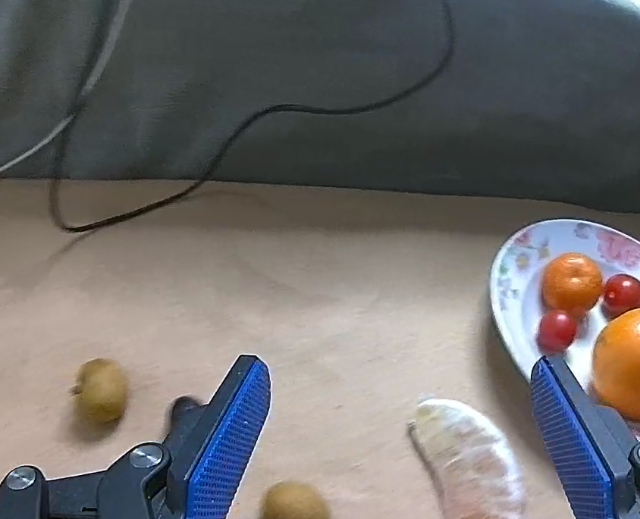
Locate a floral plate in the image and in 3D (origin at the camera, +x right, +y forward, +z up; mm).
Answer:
[509, 268], at (114, 267, -6)

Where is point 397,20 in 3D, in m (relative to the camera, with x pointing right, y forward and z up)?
(0.042, 0.251, 0.143)

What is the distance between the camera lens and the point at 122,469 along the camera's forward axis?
0.075 meters

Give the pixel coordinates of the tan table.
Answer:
(31, 283)

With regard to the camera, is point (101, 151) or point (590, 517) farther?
point (101, 151)

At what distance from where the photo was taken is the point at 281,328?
25.0 centimetres

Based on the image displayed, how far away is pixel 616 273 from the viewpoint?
0.944 ft

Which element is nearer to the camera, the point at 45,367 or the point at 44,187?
the point at 45,367

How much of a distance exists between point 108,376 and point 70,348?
44 mm

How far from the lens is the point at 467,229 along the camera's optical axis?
0.327 metres

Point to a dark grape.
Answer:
[180, 410]

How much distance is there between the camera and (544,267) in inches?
11.21

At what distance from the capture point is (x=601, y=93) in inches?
11.33

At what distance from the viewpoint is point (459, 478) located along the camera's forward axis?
188 millimetres

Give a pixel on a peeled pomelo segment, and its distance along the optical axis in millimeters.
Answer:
(475, 503), 177 millimeters

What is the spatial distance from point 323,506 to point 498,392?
11.9 cm

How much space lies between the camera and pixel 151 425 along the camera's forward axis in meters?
0.201

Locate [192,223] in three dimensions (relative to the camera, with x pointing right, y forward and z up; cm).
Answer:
(-8.3, 29.6, 2.3)

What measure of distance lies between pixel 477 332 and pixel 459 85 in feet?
0.533

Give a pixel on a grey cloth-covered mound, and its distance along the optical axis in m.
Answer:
(334, 41), 0.260 m

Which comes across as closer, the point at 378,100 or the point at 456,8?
the point at 456,8

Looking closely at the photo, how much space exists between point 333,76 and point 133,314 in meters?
0.185

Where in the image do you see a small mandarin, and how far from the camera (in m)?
(571, 281), 0.256 m
